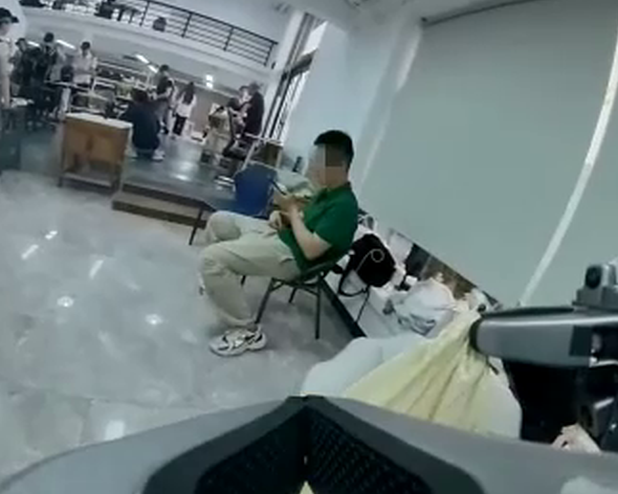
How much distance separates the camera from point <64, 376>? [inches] Around 35.3 in
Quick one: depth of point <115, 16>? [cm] Around 337.2 cm
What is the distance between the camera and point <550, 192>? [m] Around 1.146 m
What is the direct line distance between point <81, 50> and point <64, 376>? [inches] Around 196.6 in
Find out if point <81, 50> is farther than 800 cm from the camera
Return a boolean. False
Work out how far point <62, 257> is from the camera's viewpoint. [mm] Around 1537 mm
